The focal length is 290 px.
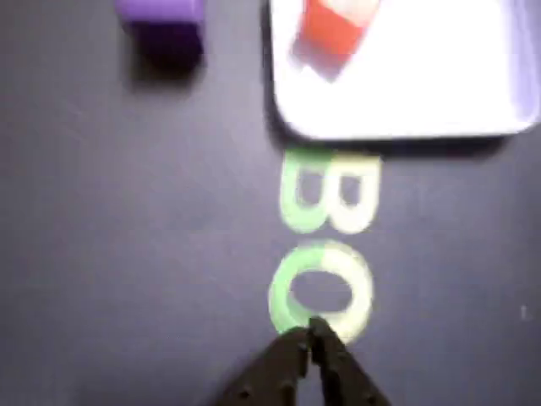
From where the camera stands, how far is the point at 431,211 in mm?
133

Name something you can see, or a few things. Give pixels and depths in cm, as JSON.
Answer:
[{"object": "tray", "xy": [423, 94], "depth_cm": 13.0}]

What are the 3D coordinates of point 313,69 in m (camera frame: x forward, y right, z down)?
(0.124, 0.019, -0.058)

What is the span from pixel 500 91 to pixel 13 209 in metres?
0.216

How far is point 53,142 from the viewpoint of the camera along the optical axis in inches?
4.69

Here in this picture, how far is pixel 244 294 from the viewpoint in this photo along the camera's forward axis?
0.125 m

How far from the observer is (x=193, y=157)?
0.412 feet

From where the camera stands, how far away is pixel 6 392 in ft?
0.366

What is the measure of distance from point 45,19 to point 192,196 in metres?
0.099

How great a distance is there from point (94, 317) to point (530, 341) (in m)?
0.196

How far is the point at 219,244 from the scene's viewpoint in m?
0.126

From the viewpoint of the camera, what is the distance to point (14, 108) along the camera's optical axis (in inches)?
4.66

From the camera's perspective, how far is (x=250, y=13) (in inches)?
5.09

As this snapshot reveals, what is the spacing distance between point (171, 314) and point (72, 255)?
4.6 centimetres

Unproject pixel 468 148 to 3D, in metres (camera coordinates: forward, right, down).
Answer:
(0.135, 0.092, -0.027)
